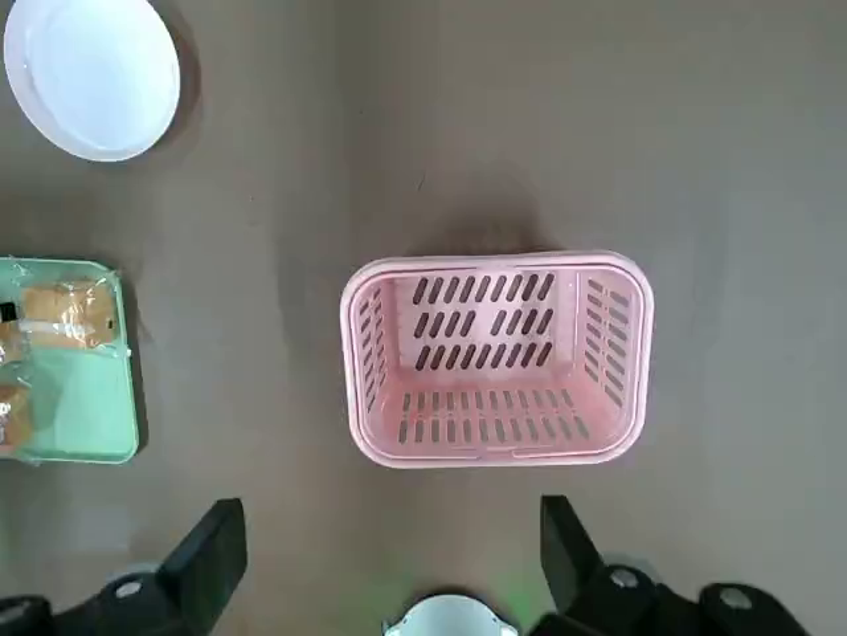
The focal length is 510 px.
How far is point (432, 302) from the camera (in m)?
0.602
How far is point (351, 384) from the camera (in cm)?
47.3
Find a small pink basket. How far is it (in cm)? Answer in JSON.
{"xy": [486, 361], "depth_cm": 61.9}
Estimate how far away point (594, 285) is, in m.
0.549
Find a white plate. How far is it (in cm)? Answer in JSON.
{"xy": [93, 65], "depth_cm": 54.4}
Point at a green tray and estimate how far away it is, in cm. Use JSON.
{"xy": [81, 394], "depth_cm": 64.7}
